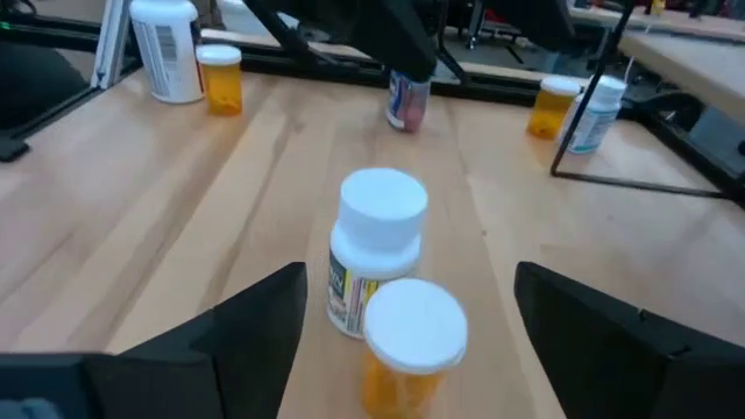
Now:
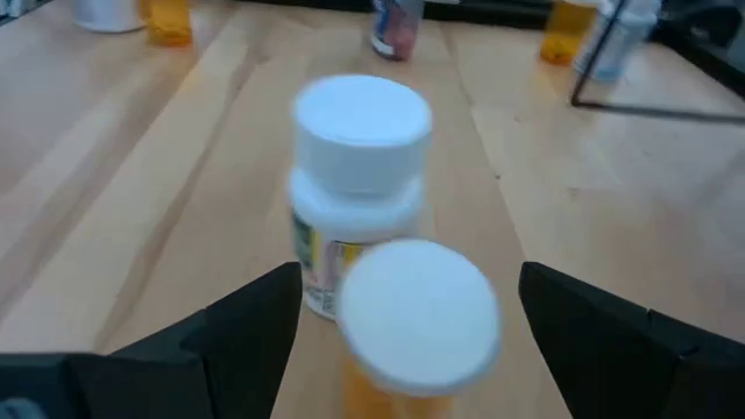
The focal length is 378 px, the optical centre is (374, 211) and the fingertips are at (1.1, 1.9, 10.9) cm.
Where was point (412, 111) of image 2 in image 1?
[415, 196]
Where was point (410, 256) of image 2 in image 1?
[410, 289]
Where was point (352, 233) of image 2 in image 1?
[372, 273]
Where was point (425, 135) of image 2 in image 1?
[424, 210]
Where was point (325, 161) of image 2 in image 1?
[358, 224]
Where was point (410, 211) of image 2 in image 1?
[413, 259]
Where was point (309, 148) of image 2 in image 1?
[349, 216]
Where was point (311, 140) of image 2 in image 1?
[351, 212]
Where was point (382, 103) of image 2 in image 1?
[397, 189]
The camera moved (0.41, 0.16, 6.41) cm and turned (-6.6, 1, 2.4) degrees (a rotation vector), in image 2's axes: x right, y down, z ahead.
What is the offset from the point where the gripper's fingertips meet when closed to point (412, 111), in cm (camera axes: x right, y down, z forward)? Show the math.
Same point in image 1: (415, 196)
Lens distortion: small
Corrected for the turn = (415, 196) rotated by (6.6, -1, -2.4) degrees = (407, 150)
Disparity in y = 150 - 111 = 39 px
Pixels from centre = 150 - 211 = -61 px
Depth = (focal length * move down - pixels from centre * move ahead) / disparity = (378 * 0.16 - (-61) * 6.41) / 39 = (60.48 - (-391.01)) / 39 = 451.49 / 39 = 11.6 cm
Right of the camera = (x - centre x) * depth / focal length = (412 - 374) * 11.6 / 378 = 1.2 cm
Down from the camera = (y - centre y) * depth / focal length = (111 - 211) * 11.6 / 378 = -3.1 cm
From the fingertips = (right, down, depth) - fingertips = (1.2, -3.1, 11.6) - (1.1, 1.9, 10.9) = (0.1, -5.0, 0.7) cm
Between the fingers? no
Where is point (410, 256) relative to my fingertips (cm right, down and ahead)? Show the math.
Same point in image 1: (410, 289)
Lens distortion: small
Corrected for the turn = (410, 289) rotated by (6.6, -1, -2.4) degrees = (405, 243)
Disparity in y = 243 - 256 = -13 px
Pixels from centre = 243 - 211 = 32 px
Depth = (focal length * move down - pixels from centre * move ahead) / disparity = (378 * 0.16 - 32 * 6.41) / (-13) = (60.48 - 205.12) / (-13) = -144.64 / (-13) = 11.1 cm
Right of the camera = (x - centre x) * depth / focal length = (410 - 374) * 11.1 / 378 = 1.1 cm
Down from the camera = (y - centre y) * depth / focal length = (256 - 211) * 11.1 / 378 = 1.3 cm
From the fingertips = (right, down, depth) - fingertips = (1.1, 1.3, 11.1) - (1.1, 1.9, 10.9) = (0.0, -0.6, 0.2) cm
Between the fingers? yes
